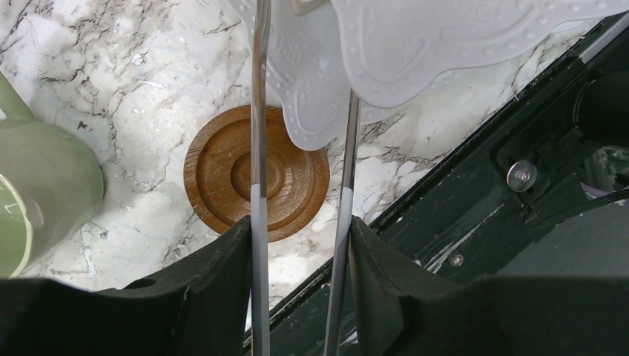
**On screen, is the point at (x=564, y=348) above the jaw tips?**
No

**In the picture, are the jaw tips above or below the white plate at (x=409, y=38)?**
Below

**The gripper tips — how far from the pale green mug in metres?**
About 0.143 m

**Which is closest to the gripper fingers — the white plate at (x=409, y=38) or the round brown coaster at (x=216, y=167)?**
The white plate

